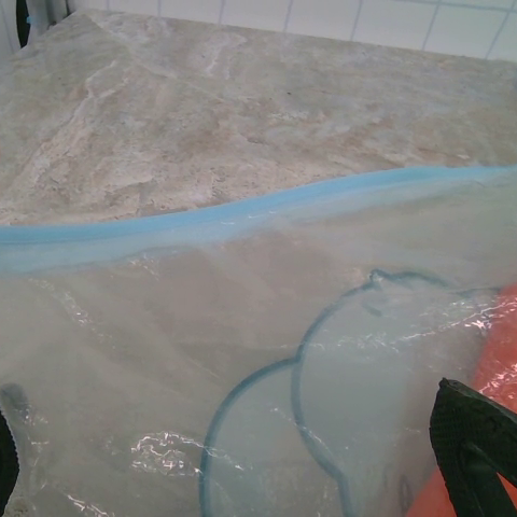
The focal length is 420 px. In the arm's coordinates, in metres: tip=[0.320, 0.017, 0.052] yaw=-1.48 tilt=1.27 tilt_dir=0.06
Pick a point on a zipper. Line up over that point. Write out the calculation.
Zipper: at (204, 221)
Going straight down, the gripper lands at: (215, 479)
Offset right in the picture ≈ -0.008 m
Offset up in the picture ≈ 0.122 m
Picture right, in the arm's axes = (cos(yaw), sin(yaw)) = (cos(-1.48), sin(-1.48)) = (0.091, -0.996)
Picture up, in the arm's axes = (-sin(yaw), cos(yaw)) = (0.996, 0.091)
Move = offset right × picture right + offset up × picture up = -0.008 × (0.091, -0.996) + 0.122 × (0.996, 0.091) = (0.121, 0.019) m
Goal = tip + move = (0.320, 0.017) + (0.121, 0.019) = (0.441, 0.036) m
Length of the move = √(0.121² + 0.019²) = 0.122 m
Lined up before moving (within 0.02 m)? 0.122 ≥ 0.02, so no
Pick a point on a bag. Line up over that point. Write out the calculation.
Bag: at (204, 355)
Going straight down, the gripper lands at: (215, 479)
Offset right in the picture ≈ -0.005 m
Offset up in the picture ≈ 0.044 m
Picture right, in the arm's axes = (cos(yaw), sin(yaw)) = (cos(-1.48), sin(-1.48)) = (0.091, -0.996)
Picture up, in the arm's axes = (-sin(yaw), cos(yaw)) = (0.996, 0.091)
Move = offset right × picture right + offset up × picture up = -0.005 × (0.091, -0.996) + 0.044 × (0.996, 0.091) = (0.043, 0.009) m
Goal = tip + move = (0.320, 0.017) + (0.043, 0.009) = (0.363, 0.026) m
Length of the move = √(0.043² + 0.009²) = 0.044 m
Lined up before moving (within 0.02 m)? 0.044 ≥ 0.02, so no
